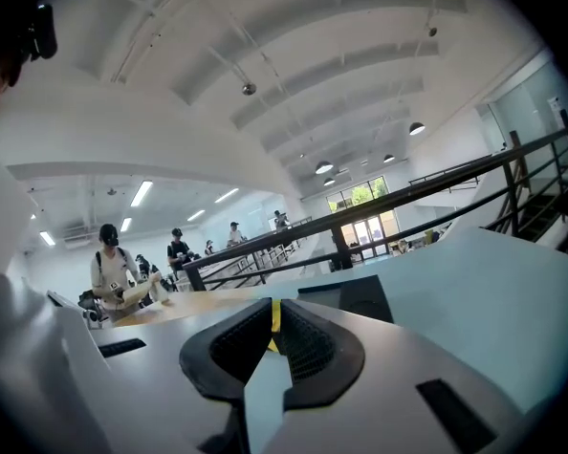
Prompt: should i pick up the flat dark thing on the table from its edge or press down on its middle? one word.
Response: edge

Prompt: What distance is the point located at column 358, row 296 from the camera at (m)? No need to be exact. Digits only.
Response: 0.3

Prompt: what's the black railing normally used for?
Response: it keeps people from falling and gives them something to hold onto.

Prompt: From the camera, how far is point column 278, row 102 (m)? No need to be exact. Digits only.
Response: 2.9

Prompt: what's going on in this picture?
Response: a black gripper is held over a pale table in a bright white room with a curved ceiling, with a dark railing and several people in the background.

Prompt: What is the depth value of point column 331, row 223 (m)? No need to be exact. Digits only.
Response: 0.8

